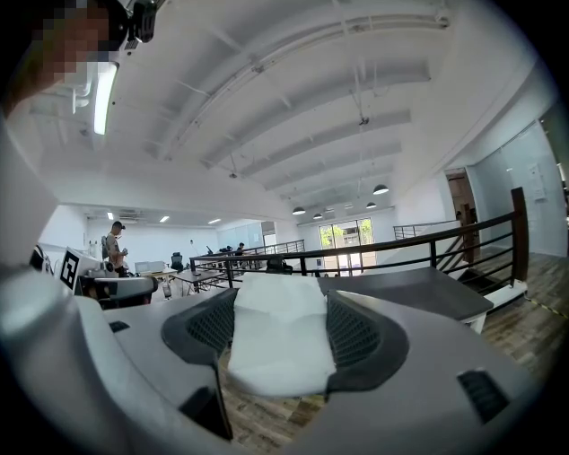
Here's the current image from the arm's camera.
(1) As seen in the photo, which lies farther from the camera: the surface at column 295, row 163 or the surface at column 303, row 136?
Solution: surface at column 295, row 163
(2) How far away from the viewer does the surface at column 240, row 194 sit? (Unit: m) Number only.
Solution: 4.85
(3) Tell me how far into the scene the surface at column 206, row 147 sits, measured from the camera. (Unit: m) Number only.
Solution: 2.94
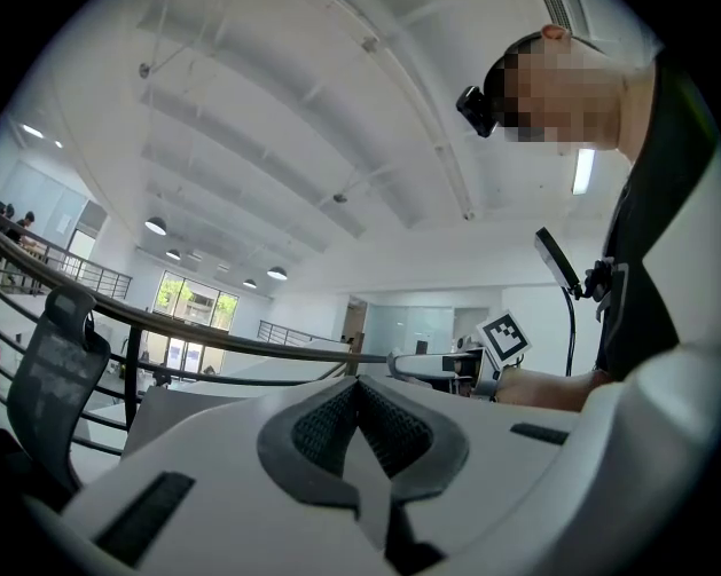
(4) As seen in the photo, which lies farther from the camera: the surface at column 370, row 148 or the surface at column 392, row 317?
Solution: surface at column 392, row 317
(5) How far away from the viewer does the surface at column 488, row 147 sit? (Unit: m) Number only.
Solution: 1.57
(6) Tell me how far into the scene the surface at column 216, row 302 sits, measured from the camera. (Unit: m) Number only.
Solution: 5.90
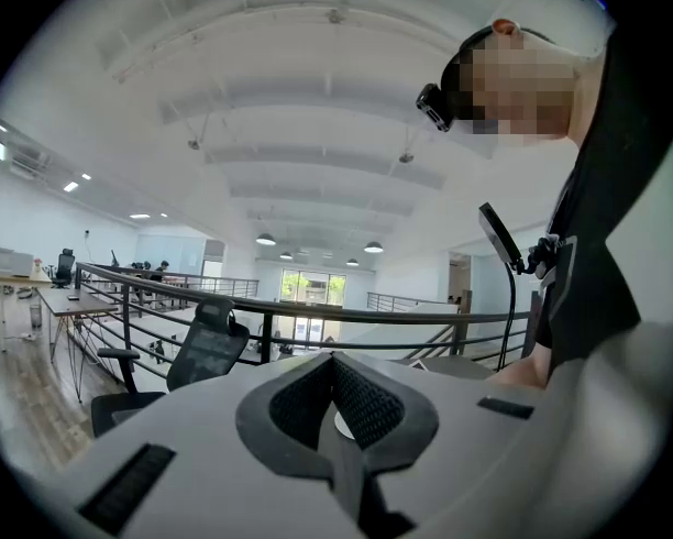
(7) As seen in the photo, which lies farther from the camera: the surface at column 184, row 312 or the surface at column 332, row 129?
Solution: surface at column 184, row 312
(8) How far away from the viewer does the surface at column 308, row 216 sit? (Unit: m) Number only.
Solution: 6.13
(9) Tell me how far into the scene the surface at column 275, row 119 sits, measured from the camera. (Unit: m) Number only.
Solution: 2.22
